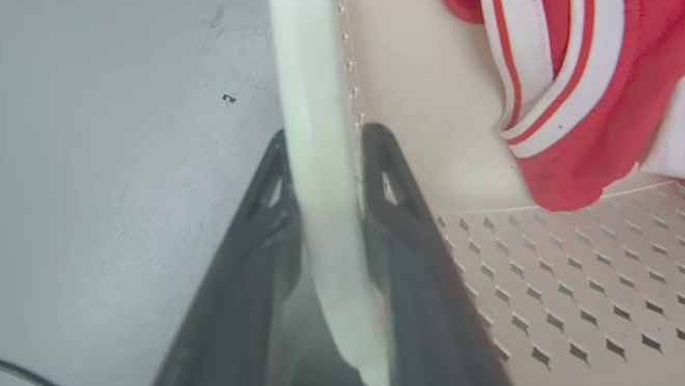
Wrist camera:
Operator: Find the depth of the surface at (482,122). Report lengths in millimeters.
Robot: ~258 mm.
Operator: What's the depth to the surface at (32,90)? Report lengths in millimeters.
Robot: ~403 mm.
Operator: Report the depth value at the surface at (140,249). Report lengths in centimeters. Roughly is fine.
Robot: ~41 cm.
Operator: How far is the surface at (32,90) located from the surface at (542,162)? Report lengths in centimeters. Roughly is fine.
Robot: ~38 cm.
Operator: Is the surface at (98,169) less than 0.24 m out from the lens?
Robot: Nope.
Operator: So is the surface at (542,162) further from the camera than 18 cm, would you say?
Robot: Yep.
